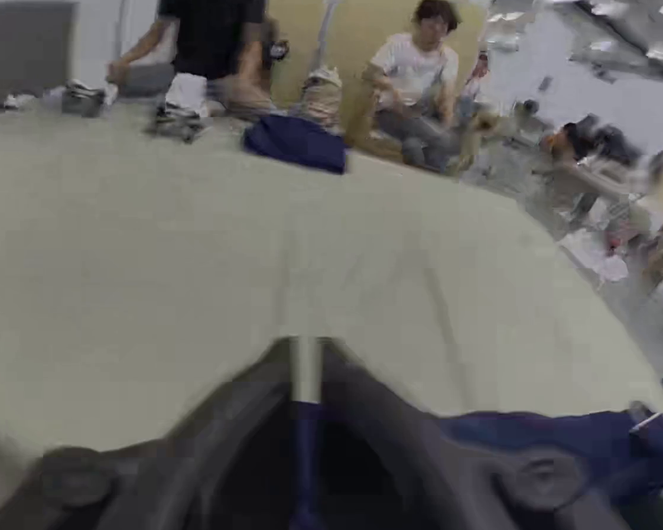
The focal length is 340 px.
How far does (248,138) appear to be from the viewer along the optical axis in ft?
3.041

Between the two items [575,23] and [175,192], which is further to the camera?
[575,23]

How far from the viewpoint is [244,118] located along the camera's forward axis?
1.205 meters

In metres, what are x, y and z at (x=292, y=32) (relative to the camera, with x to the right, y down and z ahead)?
(-0.230, -1.423, 1.710)

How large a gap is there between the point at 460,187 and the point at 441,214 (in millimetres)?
373

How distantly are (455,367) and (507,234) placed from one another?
2.135ft

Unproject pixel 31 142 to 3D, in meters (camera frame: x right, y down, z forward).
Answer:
(-0.801, -0.282, 0.609)

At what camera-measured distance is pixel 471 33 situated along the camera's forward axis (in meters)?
1.602

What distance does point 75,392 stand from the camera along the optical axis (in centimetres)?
28.5

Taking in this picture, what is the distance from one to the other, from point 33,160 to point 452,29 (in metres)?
1.910

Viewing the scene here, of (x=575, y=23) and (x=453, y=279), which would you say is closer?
(x=453, y=279)

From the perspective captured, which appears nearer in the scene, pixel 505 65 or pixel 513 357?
pixel 513 357

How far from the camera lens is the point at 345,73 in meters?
1.877

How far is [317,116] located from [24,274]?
1.755 meters

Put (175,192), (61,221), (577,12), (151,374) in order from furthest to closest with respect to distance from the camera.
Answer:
(577,12) → (175,192) → (61,221) → (151,374)

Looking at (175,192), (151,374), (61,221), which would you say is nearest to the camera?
(151,374)

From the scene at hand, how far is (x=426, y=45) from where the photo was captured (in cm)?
150.3

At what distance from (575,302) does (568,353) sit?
0.253m

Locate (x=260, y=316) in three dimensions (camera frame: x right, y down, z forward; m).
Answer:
(-0.098, 0.074, 0.467)

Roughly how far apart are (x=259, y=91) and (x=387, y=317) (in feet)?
3.698

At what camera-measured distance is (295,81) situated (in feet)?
6.197

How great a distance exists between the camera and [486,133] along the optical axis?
309.4 centimetres

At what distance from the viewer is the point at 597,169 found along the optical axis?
3481 millimetres
